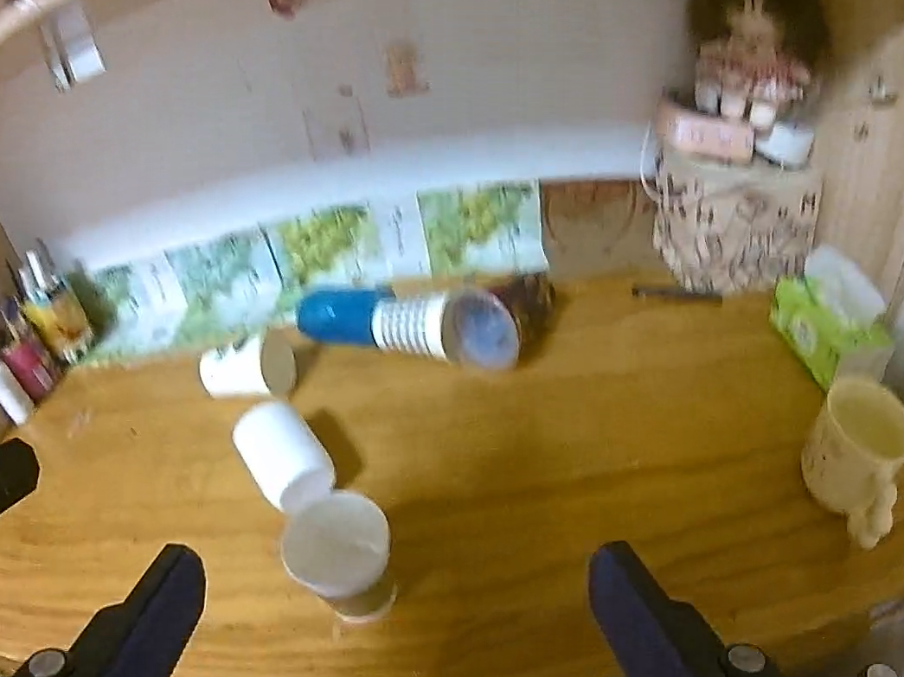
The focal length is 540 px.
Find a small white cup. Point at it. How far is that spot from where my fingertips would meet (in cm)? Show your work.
Where the fingertips would meet: at (404, 550), depth ≈ 12.9 cm
Small white cup: at (253, 364), depth ≈ 52.3 cm
Forward = object depth − fingertip depth = 52.3 − 12.9 = 39.4 cm
Right of the fingertips ≈ -14.9 cm
Down from the fingertips ≈ -7.5 cm
Straight-line distance = √(forward² + right² + down²) = √(39.4² + (-14.9)² + (-7.5)²) = 42.8 cm
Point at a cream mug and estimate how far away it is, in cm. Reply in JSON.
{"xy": [858, 459], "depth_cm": 28.9}
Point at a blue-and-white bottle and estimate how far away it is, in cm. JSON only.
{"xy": [408, 325], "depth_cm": 53.7}
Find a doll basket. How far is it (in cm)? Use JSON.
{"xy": [737, 226], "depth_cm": 49.7}
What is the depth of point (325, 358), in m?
0.60
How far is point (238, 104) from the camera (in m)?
0.56
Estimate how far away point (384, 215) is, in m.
0.67
